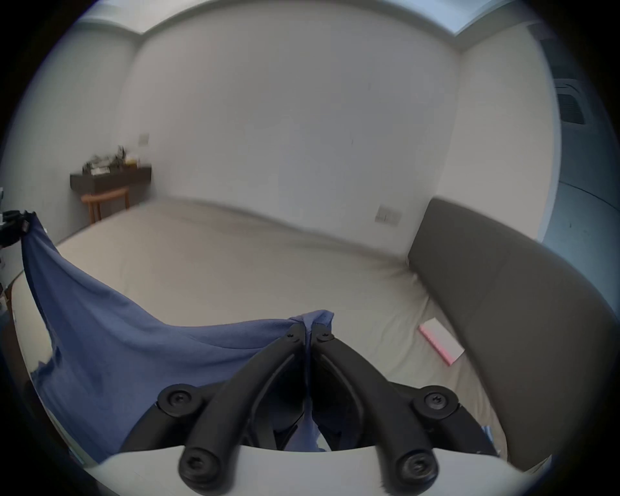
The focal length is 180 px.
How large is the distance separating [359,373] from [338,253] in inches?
38.90

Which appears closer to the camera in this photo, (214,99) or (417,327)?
(417,327)

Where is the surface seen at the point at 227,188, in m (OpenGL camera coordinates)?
(-0.595, 0.436, -1.195)

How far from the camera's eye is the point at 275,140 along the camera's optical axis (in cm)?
104.0

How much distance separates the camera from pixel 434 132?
900 millimetres

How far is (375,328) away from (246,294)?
18.11 inches

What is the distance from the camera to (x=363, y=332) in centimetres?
54.9

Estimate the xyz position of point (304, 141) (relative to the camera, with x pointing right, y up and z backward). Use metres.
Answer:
(-0.037, 0.673, -1.035)

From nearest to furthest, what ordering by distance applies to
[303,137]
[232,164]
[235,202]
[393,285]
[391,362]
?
[391,362] → [393,285] → [303,137] → [232,164] → [235,202]

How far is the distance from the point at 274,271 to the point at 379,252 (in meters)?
0.81

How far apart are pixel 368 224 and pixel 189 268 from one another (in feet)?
3.59

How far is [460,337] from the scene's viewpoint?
1.790 feet

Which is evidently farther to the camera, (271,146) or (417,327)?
(271,146)

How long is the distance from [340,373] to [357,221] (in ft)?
4.01

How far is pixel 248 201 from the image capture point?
122.9 centimetres

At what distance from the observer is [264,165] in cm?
111.6

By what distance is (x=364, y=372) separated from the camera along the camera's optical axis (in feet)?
0.20

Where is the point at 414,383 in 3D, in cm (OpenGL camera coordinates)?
(30.6, -39.6, -38.3)

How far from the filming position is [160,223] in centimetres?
81.2

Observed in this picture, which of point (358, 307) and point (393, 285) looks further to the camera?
point (393, 285)

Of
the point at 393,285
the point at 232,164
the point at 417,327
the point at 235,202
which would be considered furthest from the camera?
the point at 235,202

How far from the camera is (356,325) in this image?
22.68 inches

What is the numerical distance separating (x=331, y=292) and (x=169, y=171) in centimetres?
157.1
